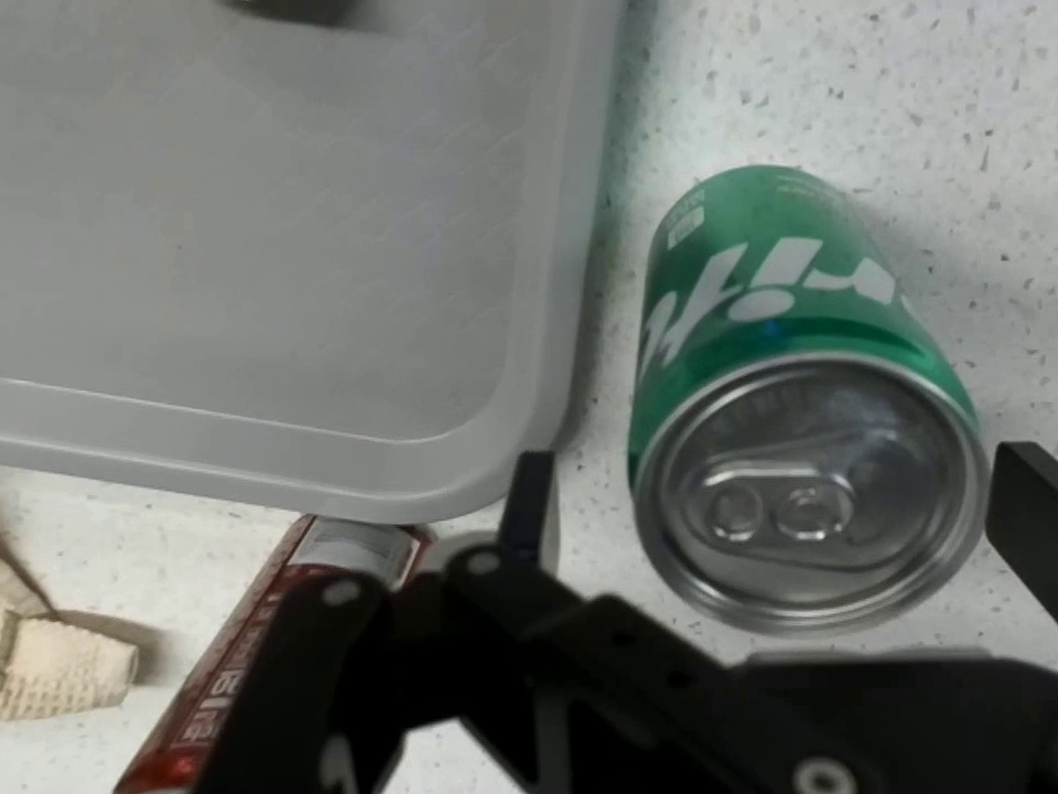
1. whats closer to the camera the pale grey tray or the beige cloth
the pale grey tray
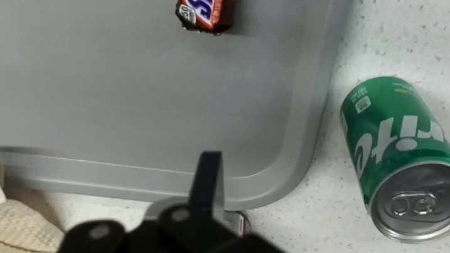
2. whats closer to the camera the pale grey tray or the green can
the green can
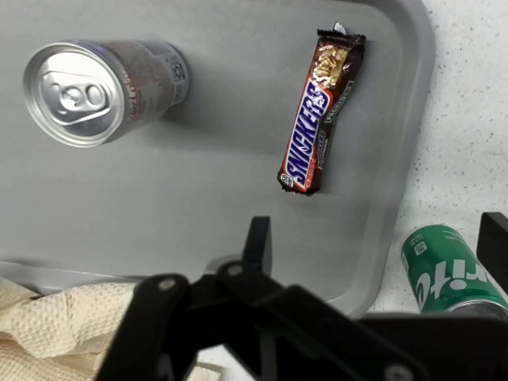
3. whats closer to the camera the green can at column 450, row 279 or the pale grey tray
the green can
